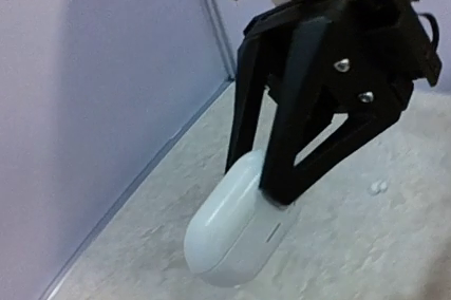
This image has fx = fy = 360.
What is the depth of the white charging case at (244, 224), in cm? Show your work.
Actual size ≈ 3.6 cm
Edge pixels: (208, 196), (275, 248)
Size in pixels = √((275 - 208)² + (248 - 196)²) = 85 px
Depth = focal length · actual size / size in pixels = 360 · 3.6 / 85 = 15.2 cm
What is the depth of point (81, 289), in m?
0.555
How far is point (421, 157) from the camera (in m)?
0.605
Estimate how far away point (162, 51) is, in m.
0.789
